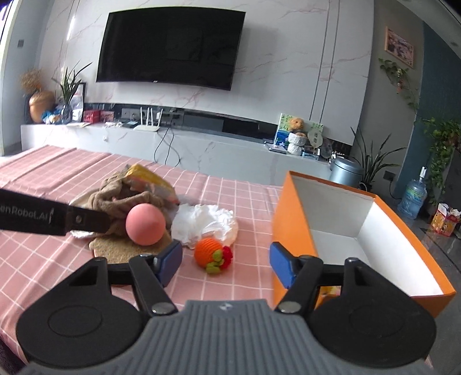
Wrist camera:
Which lies at a shorter distance from the camera: the crocheted fruit located at (213,257) or the orange box located at (332,221)?
A) the crocheted fruit B) the orange box
=> A
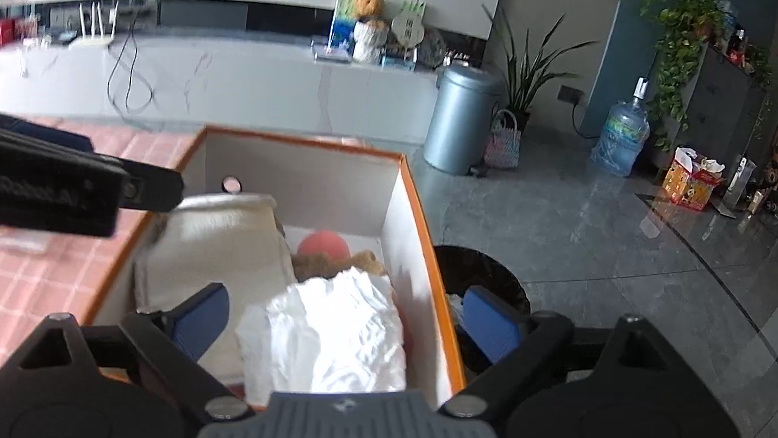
Which lies at a shorter distance from the camera: the white cloth located at (225,240) or the pink ball?
A) the white cloth B) the pink ball
=> A
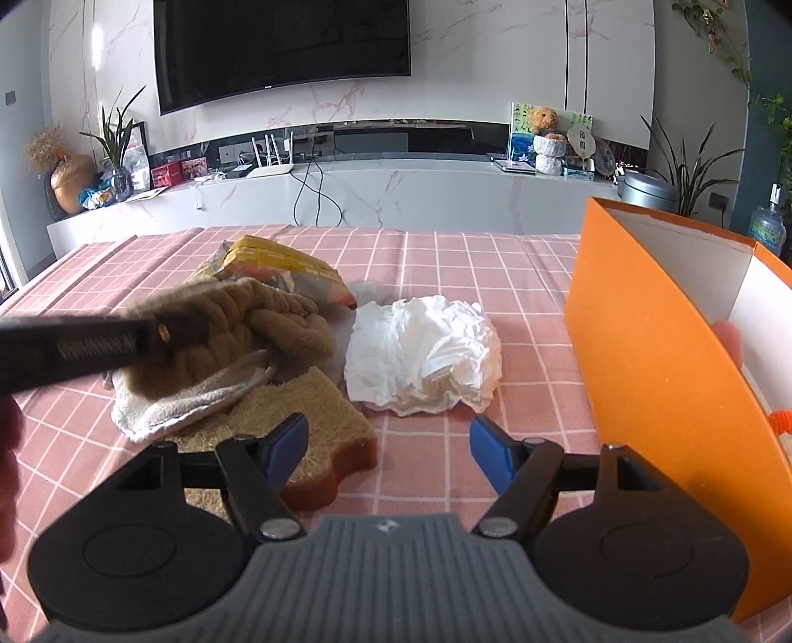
Which lies at a shorter distance from the camera: the white tissue located at (424,353) or the brown sponge located at (342,440)?
A) the white tissue B) the brown sponge
=> B
